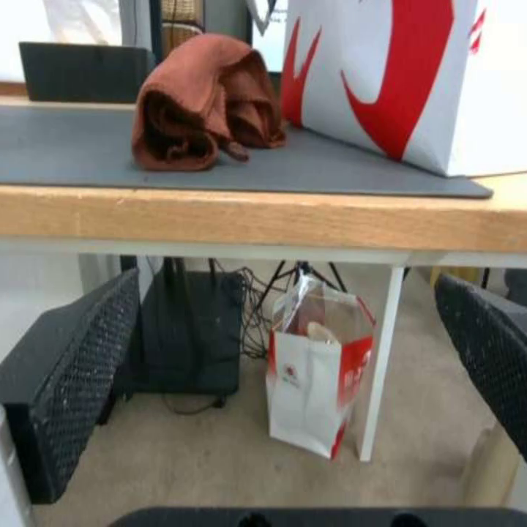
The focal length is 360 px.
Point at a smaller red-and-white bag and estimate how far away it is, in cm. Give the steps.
Location: (317, 380)
Opposite edges: (268, 348), (362, 381)
Span in the image = √((362 − 268)² + (381 − 348)²) = 100 px
True span ≈ 28.7 cm
Distance = focal length × true span / span in the image = 360 × 28.7 / 100 = 103.3 cm
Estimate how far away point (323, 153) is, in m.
0.343
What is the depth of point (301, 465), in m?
1.050
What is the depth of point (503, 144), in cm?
29.6
